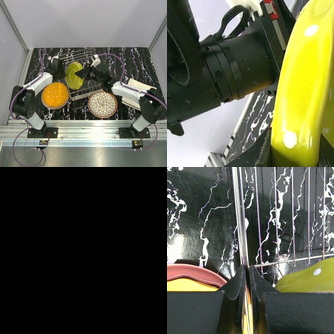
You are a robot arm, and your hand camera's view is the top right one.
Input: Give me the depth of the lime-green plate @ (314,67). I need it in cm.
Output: Around 10.2 centimeters
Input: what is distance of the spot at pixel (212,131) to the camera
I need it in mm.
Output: Around 735 millimeters
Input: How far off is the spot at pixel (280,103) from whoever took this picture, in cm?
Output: Around 10.8 centimeters
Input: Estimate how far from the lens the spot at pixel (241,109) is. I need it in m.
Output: Around 0.707 meters
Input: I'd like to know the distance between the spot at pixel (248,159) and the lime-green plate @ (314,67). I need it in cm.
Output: Around 4.5 centimeters
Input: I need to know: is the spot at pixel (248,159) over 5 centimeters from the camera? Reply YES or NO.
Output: YES
